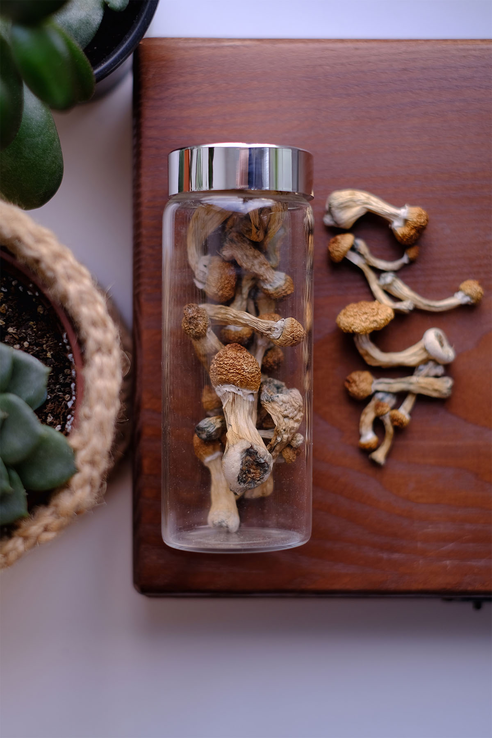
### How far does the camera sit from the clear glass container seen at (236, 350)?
Maybe 28.5 centimeters.

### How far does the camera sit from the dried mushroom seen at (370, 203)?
Maybe 31.3 centimeters.

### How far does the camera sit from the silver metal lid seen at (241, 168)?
Maybe 27.8 centimeters.

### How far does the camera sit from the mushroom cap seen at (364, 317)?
Maybe 31.0 centimeters.

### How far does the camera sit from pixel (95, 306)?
Maybe 27.4 centimeters.

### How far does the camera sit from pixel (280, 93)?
Maybe 31.8 centimeters.

